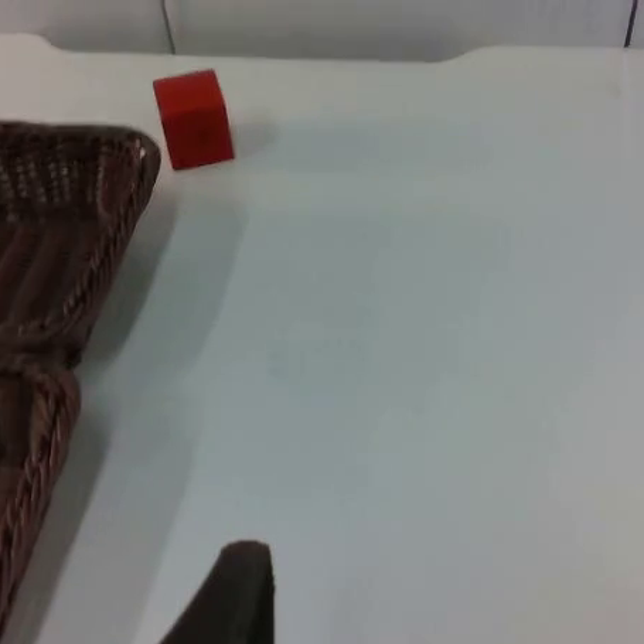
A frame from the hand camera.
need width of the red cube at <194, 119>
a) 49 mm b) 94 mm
a
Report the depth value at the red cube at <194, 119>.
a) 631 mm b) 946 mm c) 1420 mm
a
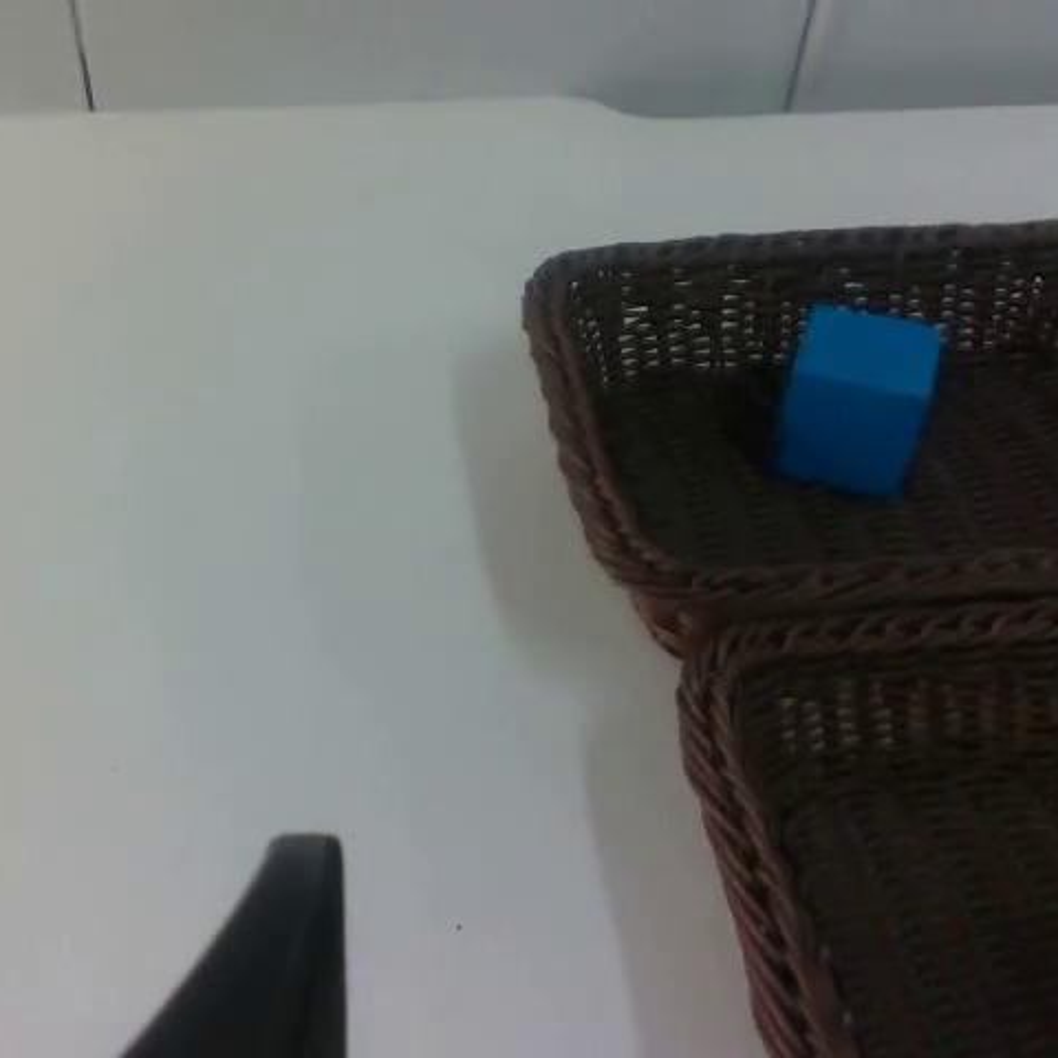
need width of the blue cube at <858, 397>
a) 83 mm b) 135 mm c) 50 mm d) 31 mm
c
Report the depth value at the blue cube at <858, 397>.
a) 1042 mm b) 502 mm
b
